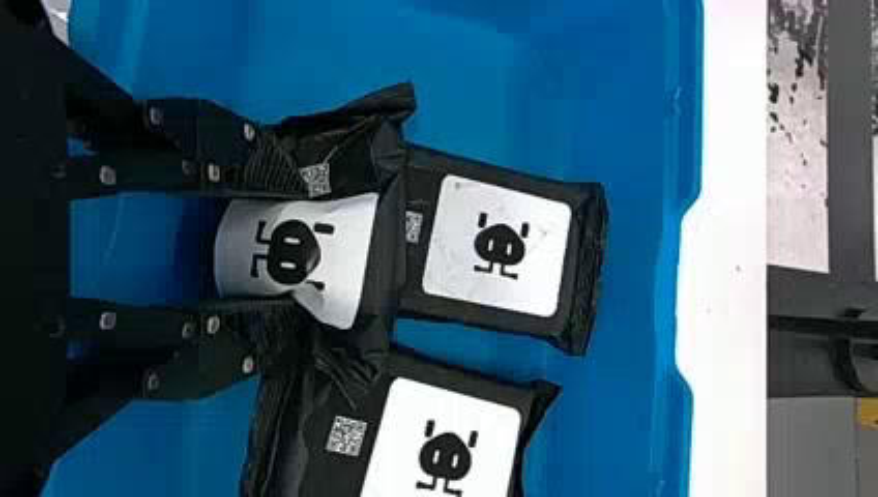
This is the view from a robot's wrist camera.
The width of the white label seen at (502,228) is 7 cm.
From where the picture was taken, the labelled black packet seen at (431,437) is about 21 cm away.
The actual distance between the labelled black packet seen at (431,437) and the blue bin seen at (560,79) is close to 21 cm.
The range from the camera to the white label seen at (502,228) is 22 cm.
